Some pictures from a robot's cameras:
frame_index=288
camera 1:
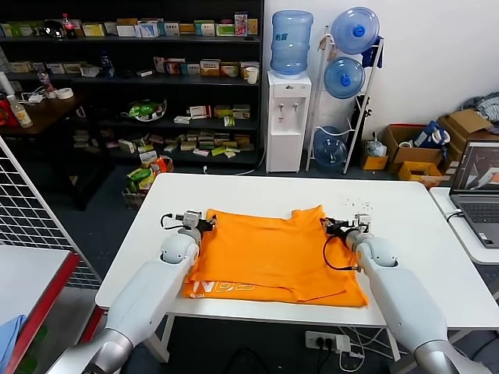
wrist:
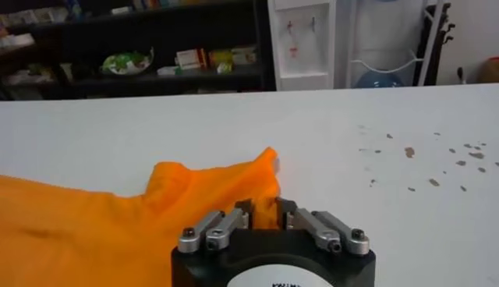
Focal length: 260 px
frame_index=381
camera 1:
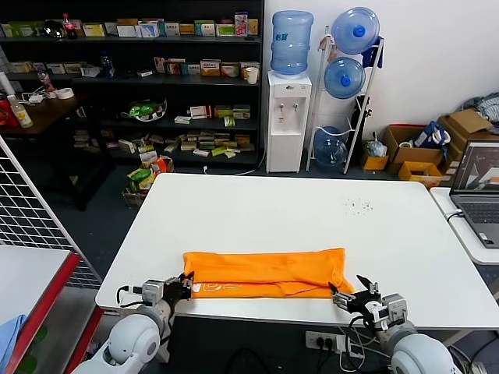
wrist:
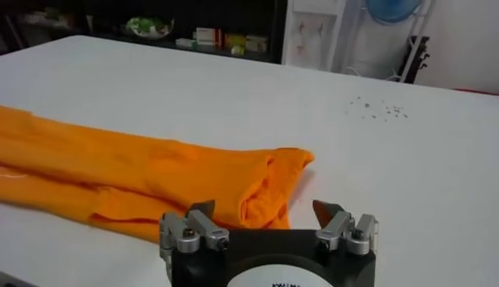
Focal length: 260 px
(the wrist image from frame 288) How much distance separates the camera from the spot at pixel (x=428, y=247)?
17.4 cm.
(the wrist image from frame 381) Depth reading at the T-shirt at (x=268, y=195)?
29.1 cm.
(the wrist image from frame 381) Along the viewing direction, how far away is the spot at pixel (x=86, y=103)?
45.9 cm.
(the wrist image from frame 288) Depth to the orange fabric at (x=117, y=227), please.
22.8 cm.
